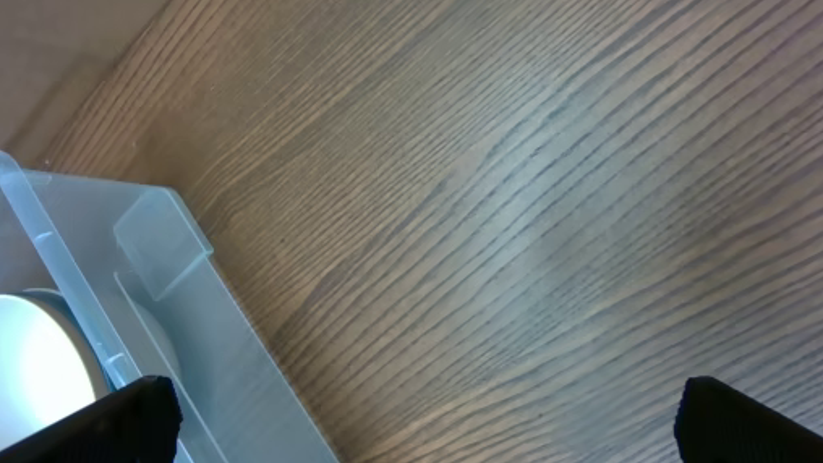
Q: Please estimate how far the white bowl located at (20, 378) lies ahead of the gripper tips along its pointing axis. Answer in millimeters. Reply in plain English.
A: The white bowl located at (20, 378) lies ahead of the gripper tips, along the gripper axis, by 227 millimetres.
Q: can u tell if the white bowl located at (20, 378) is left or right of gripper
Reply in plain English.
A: In the photo, the white bowl located at (20, 378) is found to the left of the gripper.
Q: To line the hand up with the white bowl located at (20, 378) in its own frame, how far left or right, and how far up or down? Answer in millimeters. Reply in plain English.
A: The alignment correction needed for the white bowl located at (20, 378) in the gripper frame is 299 millimetres to the left and 200 millimetres down.
